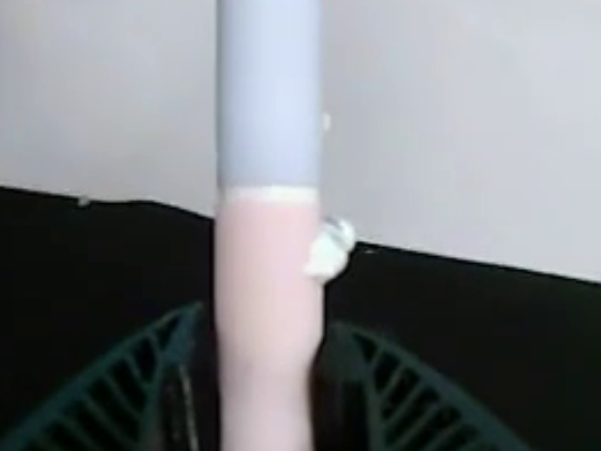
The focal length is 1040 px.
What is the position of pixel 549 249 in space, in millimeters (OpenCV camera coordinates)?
(133, 13, 560)

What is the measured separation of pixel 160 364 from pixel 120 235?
0.496 meters

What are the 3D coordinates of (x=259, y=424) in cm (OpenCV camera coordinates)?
(-0.5, 2.6, 13.9)

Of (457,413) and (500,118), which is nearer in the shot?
(457,413)

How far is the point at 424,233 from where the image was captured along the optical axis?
1.910ft

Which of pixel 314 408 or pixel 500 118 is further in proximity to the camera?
pixel 500 118

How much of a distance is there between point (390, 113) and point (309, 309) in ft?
1.326

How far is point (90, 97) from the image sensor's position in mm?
604

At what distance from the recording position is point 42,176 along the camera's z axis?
0.663 meters

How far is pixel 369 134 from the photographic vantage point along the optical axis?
1.802 ft

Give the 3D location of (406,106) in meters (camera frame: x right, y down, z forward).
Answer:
(0.054, -0.060, 0.529)

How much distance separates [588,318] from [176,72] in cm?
25.4

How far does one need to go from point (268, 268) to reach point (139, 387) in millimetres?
25

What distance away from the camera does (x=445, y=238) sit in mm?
579

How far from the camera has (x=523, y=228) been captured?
556mm

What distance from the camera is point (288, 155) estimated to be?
0.135 meters

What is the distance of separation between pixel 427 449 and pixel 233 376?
0.122ft

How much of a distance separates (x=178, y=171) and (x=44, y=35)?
0.360 feet

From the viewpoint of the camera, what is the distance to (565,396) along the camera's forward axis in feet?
1.653

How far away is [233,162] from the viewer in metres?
0.136
